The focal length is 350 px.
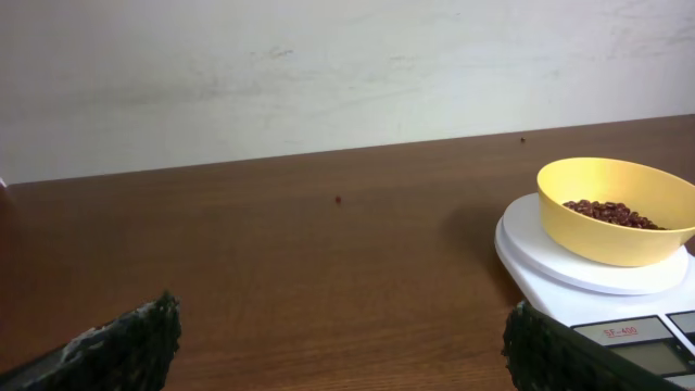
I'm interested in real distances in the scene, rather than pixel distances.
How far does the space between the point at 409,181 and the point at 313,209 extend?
14.6 cm

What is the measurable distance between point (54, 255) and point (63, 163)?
0.26 meters

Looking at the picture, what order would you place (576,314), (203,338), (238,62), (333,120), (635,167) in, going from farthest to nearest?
(333,120), (238,62), (635,167), (203,338), (576,314)

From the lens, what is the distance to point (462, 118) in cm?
61.2

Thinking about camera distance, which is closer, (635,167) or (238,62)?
(635,167)

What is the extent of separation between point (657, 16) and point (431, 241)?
54.2cm

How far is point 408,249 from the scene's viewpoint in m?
0.38

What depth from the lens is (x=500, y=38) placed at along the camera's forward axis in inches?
21.64

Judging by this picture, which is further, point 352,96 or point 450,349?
point 352,96

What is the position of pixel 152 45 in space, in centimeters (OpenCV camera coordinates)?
(-29.0, -22.4, 51.8)

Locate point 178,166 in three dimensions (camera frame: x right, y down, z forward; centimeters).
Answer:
(-29.7, -5.2, 61.7)

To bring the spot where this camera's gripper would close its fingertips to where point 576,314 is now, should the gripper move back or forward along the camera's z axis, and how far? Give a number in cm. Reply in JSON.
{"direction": "forward", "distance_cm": 16.8}

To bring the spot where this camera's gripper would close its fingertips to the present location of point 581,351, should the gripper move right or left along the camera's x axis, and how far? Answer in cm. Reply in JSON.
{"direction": "right", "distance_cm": 4.8}

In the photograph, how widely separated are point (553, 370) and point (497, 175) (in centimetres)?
46.0

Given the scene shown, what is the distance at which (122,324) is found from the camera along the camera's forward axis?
0.07 m

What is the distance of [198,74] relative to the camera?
544 mm

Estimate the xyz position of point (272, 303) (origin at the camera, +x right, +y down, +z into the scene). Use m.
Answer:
(-0.071, 0.100, 0.328)

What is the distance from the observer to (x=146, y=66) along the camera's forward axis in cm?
53.3

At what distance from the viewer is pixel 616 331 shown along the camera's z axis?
250mm

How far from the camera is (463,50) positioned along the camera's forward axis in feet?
1.82

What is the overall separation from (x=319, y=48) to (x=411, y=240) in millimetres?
332

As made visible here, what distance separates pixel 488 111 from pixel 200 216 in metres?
0.49

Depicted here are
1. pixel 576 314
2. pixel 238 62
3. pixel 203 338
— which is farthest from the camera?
pixel 238 62

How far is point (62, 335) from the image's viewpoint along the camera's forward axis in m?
0.31

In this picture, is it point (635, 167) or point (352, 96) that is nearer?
point (635, 167)

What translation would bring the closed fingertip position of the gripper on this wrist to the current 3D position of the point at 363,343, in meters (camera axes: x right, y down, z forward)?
(0.013, 0.085, 0.188)

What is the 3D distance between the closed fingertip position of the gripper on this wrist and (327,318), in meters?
0.23
